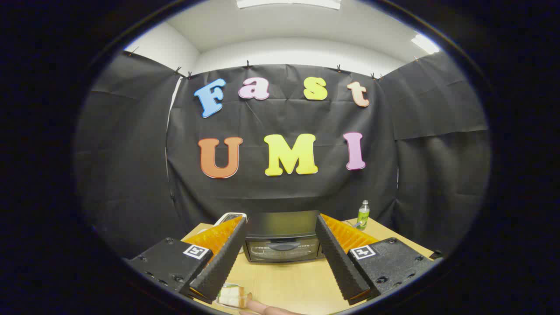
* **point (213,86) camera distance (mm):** 943
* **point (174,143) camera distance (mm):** 842
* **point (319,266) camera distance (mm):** 416
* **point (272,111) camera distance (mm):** 978
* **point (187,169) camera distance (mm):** 856
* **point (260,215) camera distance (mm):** 612
